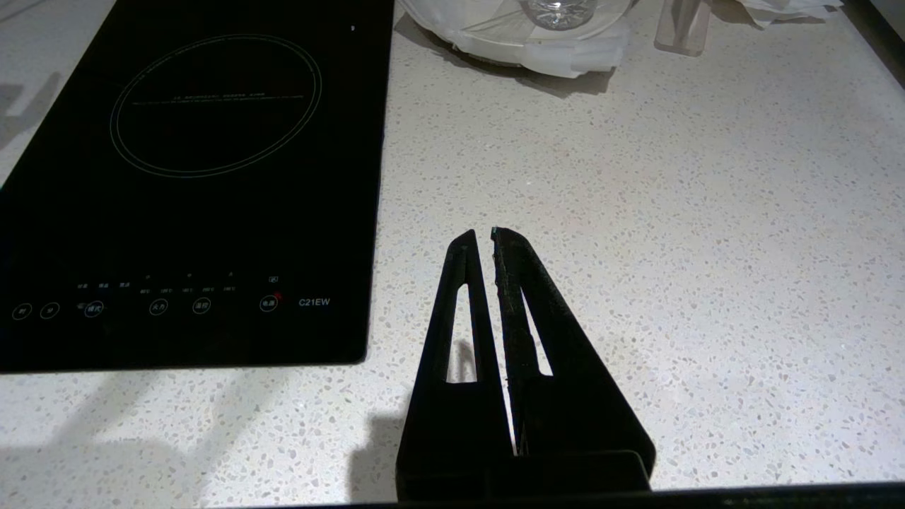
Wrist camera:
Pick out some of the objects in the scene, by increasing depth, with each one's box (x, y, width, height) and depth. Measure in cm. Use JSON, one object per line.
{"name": "black induction cooktop", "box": [0, 0, 393, 372], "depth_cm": 35.0}
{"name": "clear plastic container", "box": [654, 0, 57, 57], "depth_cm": 42.1}

